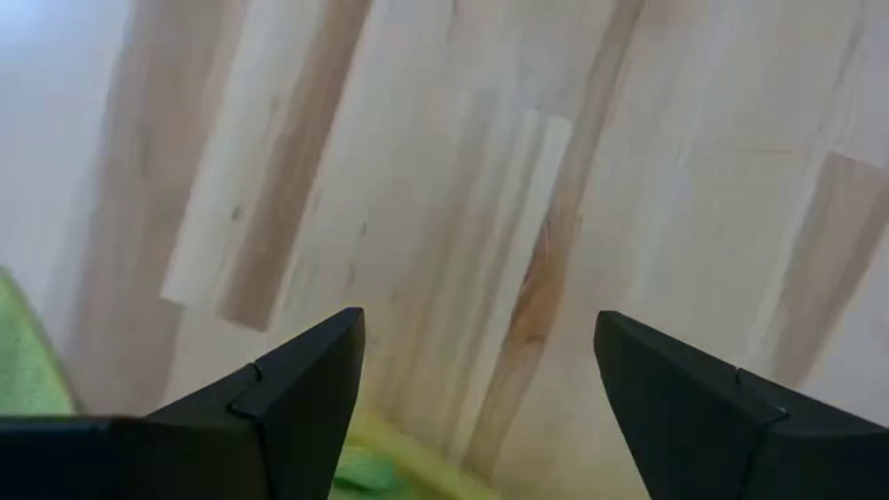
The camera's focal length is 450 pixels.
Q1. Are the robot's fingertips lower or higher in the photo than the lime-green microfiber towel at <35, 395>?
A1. The robot's fingertips are higher in the photo.

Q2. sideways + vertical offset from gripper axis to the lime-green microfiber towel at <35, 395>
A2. Roughly 165 millimeters to the left and 52 millimeters down.

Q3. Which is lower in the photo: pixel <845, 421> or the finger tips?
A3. In the photo, pixel <845, 421> appears lower than the finger tips.

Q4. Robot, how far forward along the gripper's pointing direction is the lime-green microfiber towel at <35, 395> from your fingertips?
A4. Still 42 millimeters.

